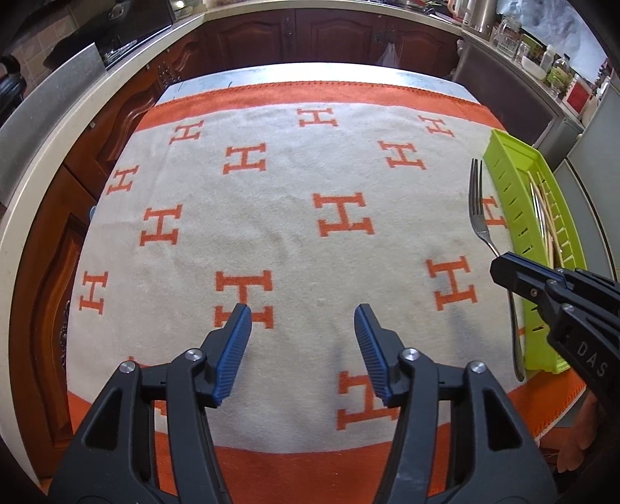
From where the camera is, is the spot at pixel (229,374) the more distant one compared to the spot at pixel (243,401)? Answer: No.
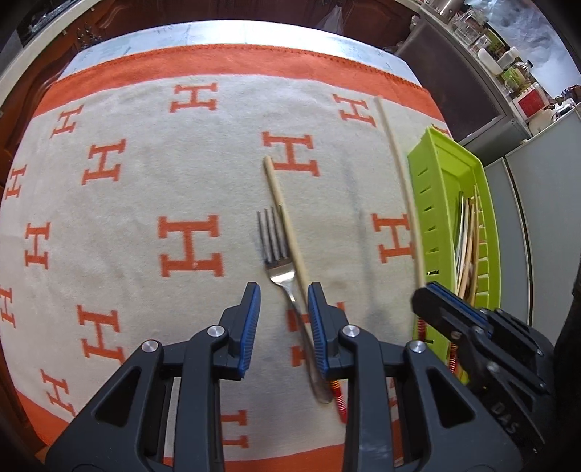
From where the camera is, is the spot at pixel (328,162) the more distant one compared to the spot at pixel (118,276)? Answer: Yes.
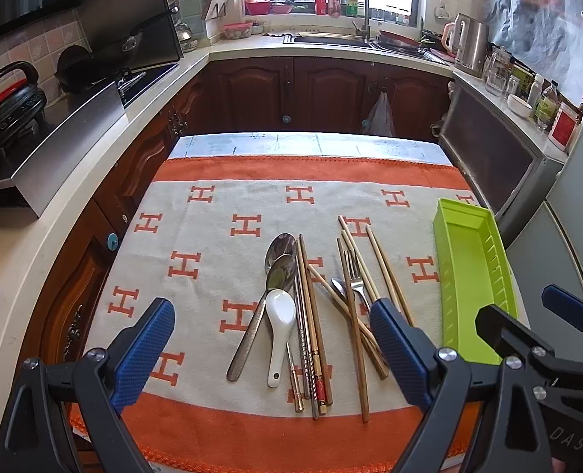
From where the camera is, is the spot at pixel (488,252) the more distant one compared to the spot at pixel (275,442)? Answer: Yes.
